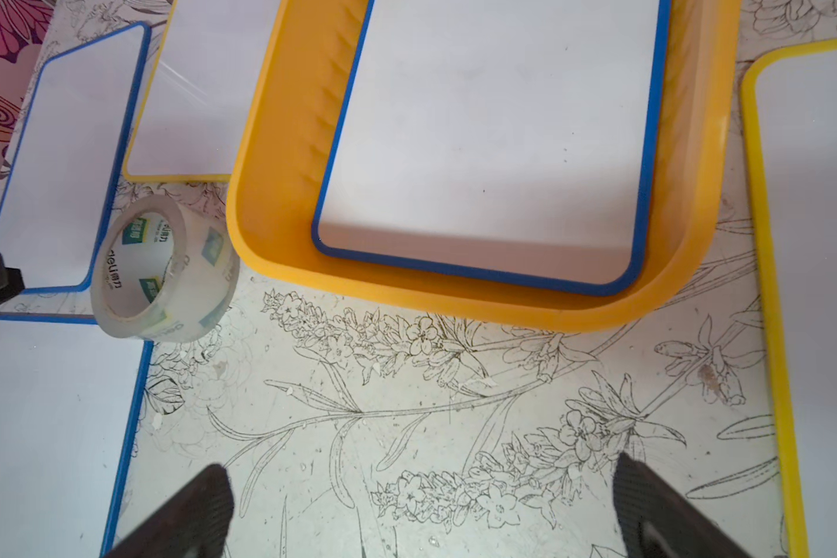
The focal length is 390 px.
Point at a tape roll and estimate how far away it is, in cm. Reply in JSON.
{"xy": [141, 274], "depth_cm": 33.5}
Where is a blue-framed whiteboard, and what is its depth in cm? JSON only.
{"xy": [491, 164], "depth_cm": 25.0}
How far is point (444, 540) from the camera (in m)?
0.218
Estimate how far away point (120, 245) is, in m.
0.319
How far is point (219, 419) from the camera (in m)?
0.296
